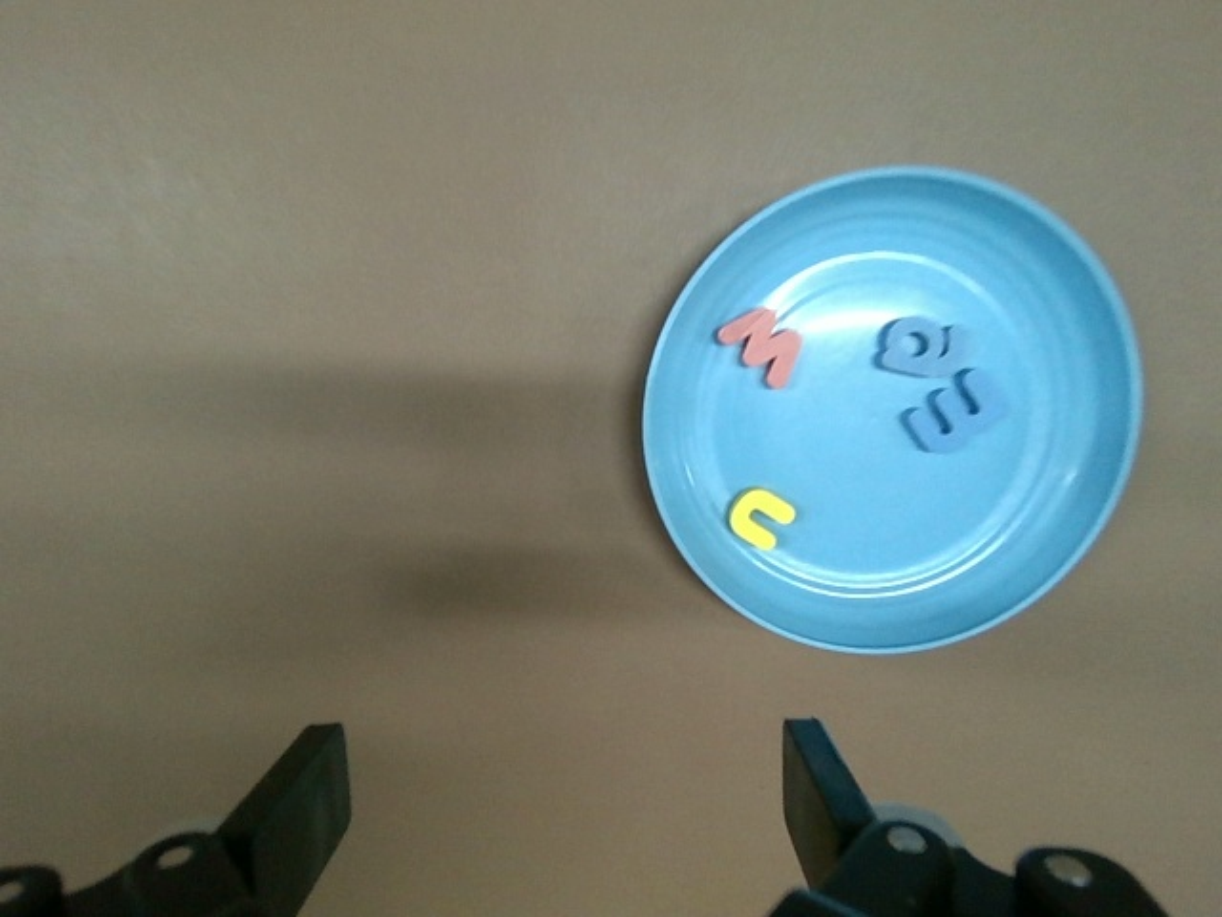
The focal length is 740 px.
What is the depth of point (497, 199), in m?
0.31
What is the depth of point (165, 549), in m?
0.34
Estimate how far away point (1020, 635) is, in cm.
33.4
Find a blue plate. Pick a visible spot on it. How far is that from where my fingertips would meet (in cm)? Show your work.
Where the fingertips would meet: at (566, 730), depth ~ 16.4 cm
Blue plate: at (892, 390), depth ~ 31.1 cm
Ahead = object depth - fingertip depth = 31.1 - 16.4 = 14.7 cm
Right of the fingertips ~ 12.8 cm
Down from the fingertips ~ -9.0 cm
Distance = sqrt(ahead**2 + right**2 + down**2) = sqrt(14.7**2 + 12.8**2 + (-9.0)**2) = 21.5 cm
